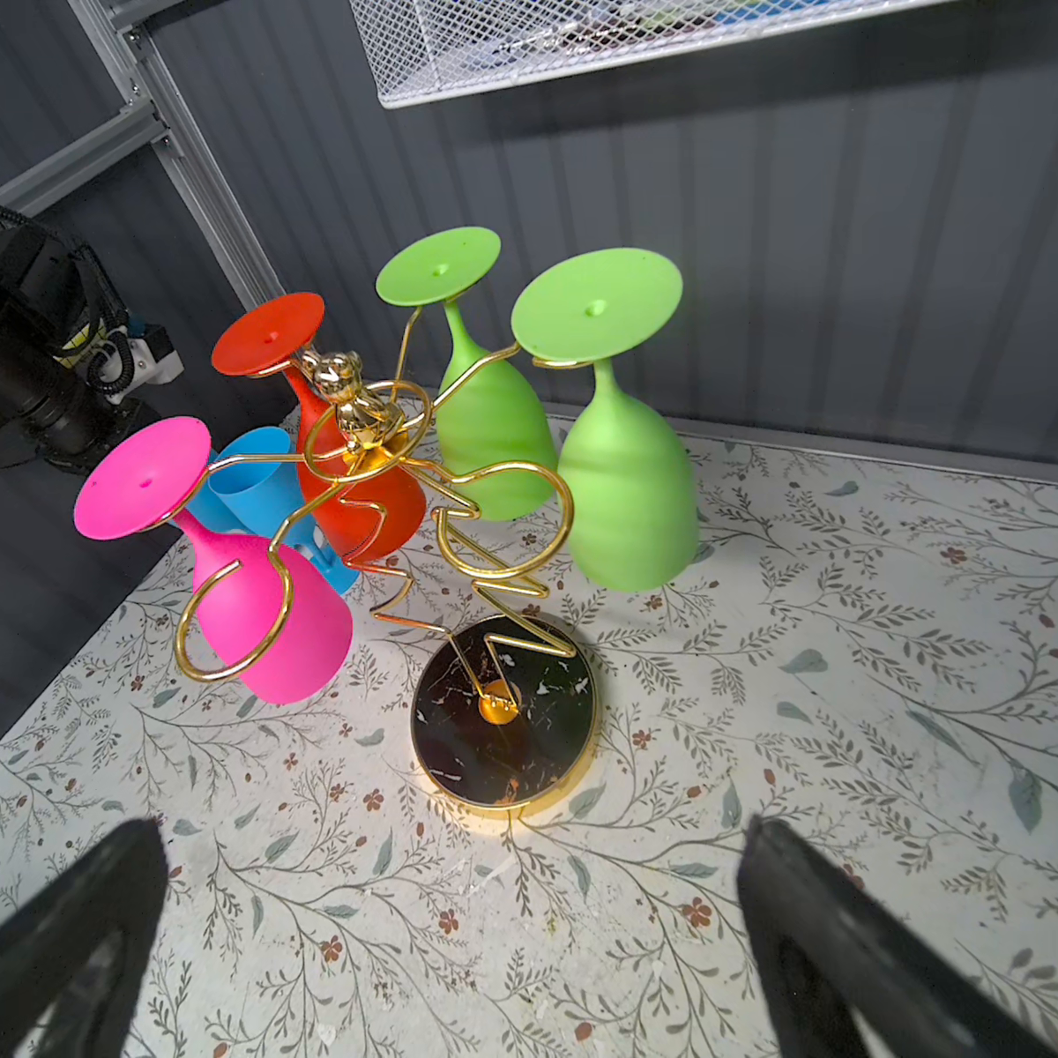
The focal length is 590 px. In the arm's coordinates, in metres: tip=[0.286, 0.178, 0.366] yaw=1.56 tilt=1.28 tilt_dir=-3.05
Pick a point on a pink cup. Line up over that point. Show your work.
Pink cup: pixel (140, 490)
Where the gripper would land: below the picture
Offset right in the picture ≈ -0.175 m
Offset up in the picture ≈ 0.190 m
Picture right, in the arm's axes = (cos(yaw), sin(yaw)) = (cos(1.56), sin(1.56)) = (0.011, 1.000)
Picture up, in the arm's axes = (-sin(yaw), cos(yaw)) = (-1.000, 0.011)
Move = offset right × picture right + offset up × picture up = -0.175 × (0.011, 1.000) + 0.190 × (-1.000, 0.011) = (-0.192, -0.173) m
Goal = tip + move = (0.286, 0.178) + (-0.192, -0.173) = (0.094, 0.005) m
Length of the move = √((-0.192)² + (-0.173)²) = 0.258 m
Lined up before moving (within 0.02 m)? 0.258 ≥ 0.02, so no
